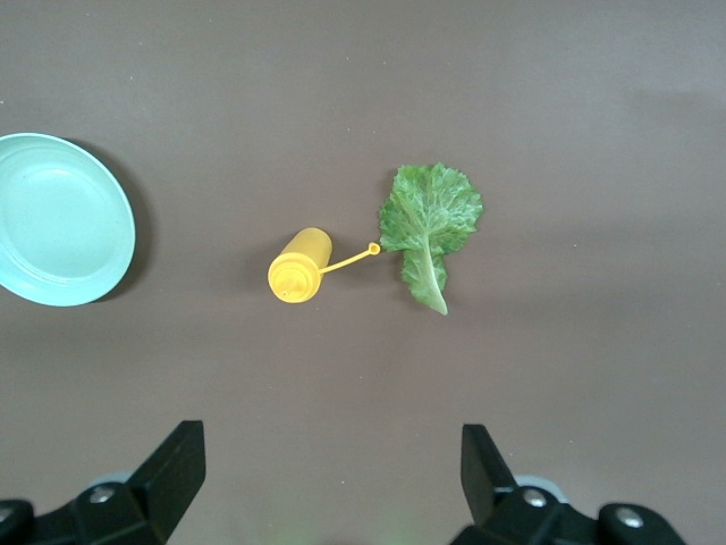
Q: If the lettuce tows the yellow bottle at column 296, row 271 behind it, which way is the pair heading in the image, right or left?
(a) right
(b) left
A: (a) right
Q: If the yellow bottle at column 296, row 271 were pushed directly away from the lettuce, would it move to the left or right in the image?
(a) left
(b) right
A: (a) left
